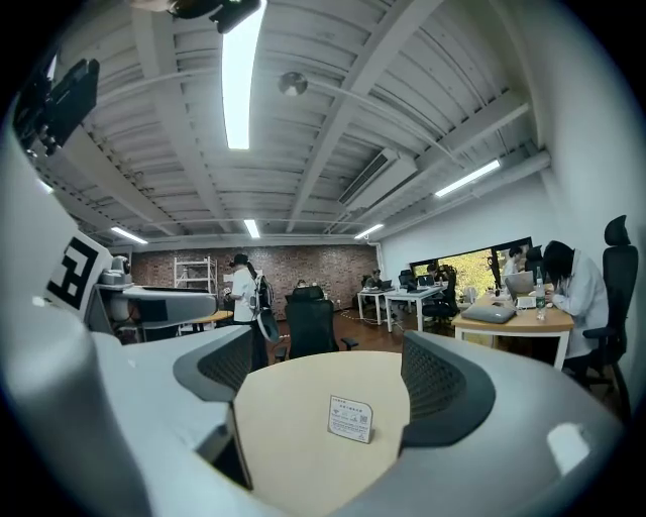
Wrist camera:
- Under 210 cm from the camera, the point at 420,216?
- No
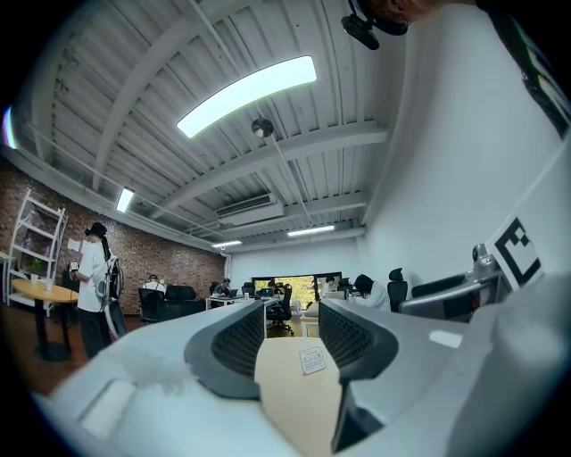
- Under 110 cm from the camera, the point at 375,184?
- No
